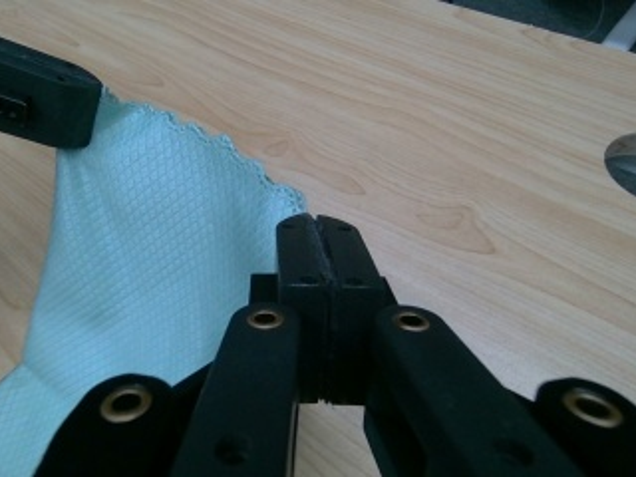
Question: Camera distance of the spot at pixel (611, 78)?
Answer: 26.5 cm

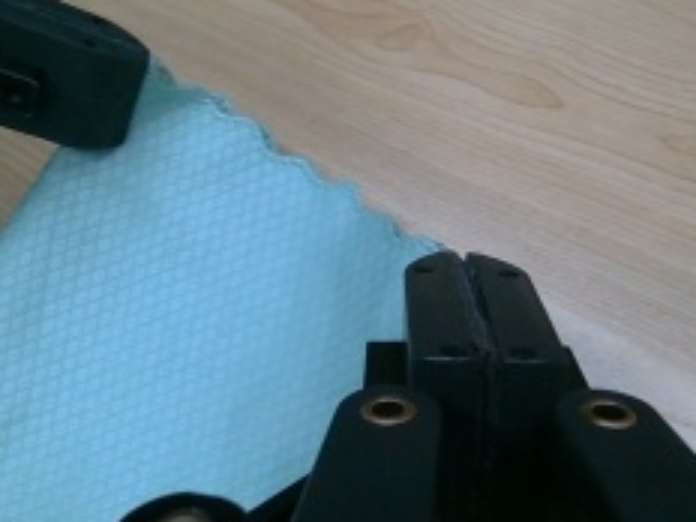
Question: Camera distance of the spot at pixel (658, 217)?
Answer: 15.6 cm

